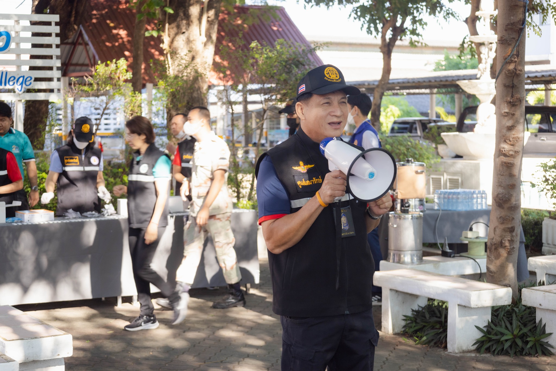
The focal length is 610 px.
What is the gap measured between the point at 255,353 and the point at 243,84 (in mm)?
6903

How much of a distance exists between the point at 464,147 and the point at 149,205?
6.68 m

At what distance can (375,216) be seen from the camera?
2.58 m

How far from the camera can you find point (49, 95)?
9.36 m

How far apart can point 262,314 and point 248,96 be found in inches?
250

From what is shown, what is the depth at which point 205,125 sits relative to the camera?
19.6 feet

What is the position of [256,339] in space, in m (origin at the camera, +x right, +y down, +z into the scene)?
(-0.19, 1.34, 5.34)

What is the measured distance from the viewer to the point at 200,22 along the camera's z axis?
35.0 feet

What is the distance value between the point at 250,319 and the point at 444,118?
40.8 m

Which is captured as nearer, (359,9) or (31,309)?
(31,309)

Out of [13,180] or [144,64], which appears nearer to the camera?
[13,180]

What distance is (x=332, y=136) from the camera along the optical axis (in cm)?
251

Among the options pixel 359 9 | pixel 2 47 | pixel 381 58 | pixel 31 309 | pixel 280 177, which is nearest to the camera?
pixel 280 177

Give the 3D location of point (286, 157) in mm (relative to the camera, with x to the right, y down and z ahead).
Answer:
(32, -112, 2473)

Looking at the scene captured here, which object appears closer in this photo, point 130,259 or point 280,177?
point 280,177

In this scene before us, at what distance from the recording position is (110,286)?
6281mm

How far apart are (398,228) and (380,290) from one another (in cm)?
95

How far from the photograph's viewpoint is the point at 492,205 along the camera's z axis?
207 inches

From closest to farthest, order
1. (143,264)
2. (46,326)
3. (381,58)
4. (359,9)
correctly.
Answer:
1. (46,326)
2. (143,264)
3. (359,9)
4. (381,58)

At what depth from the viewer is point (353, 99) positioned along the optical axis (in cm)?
630

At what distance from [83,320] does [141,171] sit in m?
1.69

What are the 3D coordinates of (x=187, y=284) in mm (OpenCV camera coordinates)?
(-883, 958, 5930)

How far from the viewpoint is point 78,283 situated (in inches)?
242
